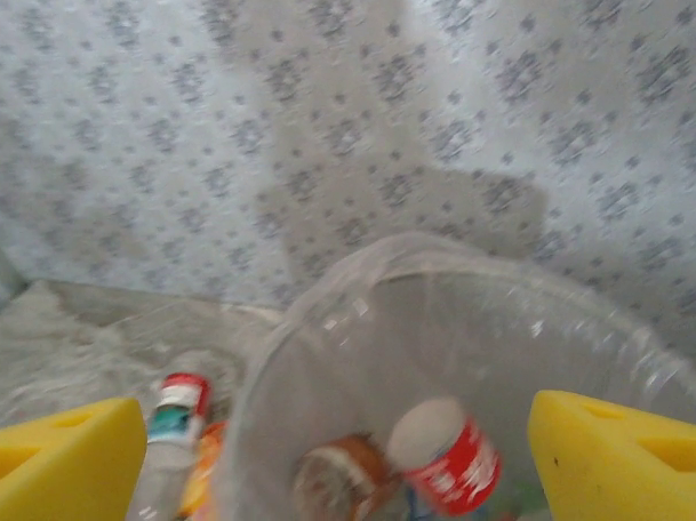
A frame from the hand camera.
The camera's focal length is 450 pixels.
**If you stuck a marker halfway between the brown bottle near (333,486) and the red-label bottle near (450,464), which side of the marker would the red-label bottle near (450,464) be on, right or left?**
Right.

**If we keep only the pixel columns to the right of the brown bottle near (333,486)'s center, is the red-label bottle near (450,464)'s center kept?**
Yes.

